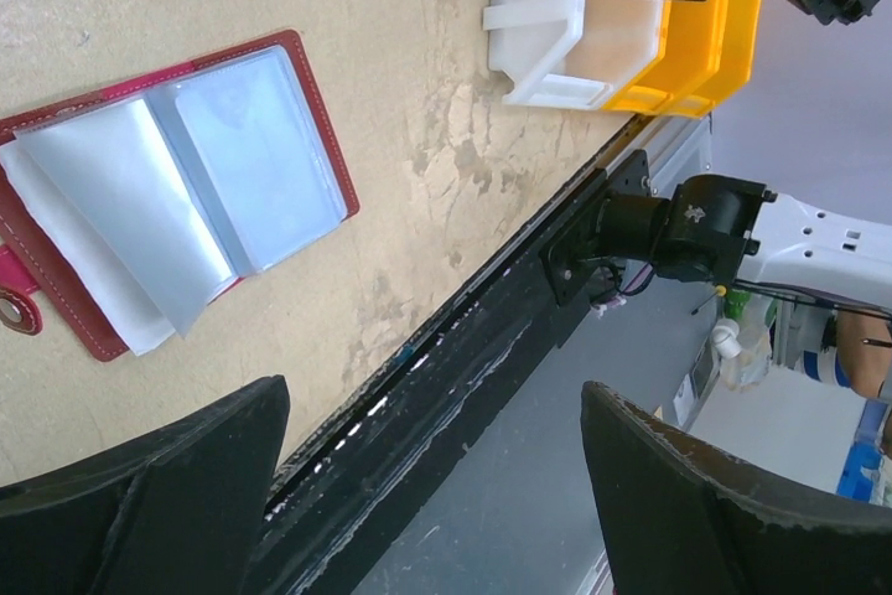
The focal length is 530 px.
Compute the distance along the gripper's forward axis from the finger tips to the card holder seen at x=169, y=93. Measure in millimeters. Digits only. 143
How far off is the white plastic bin seen at x=581, y=62 from the hand's fingertips? Measure in millimeters. Digits only. 381
Left/right offset of the card holder seen at x=169, y=93 with respect to the end effector? Measure in millimeters. Digits only. Positive means right. -120
From the tips of the fingers, how far forward along the approach axis is the red cover seen at x=26, y=260? Measure in millimeters. Digits only. 74
Would the gripper have to move left or right to meet the red cover seen at x=26, y=260? left
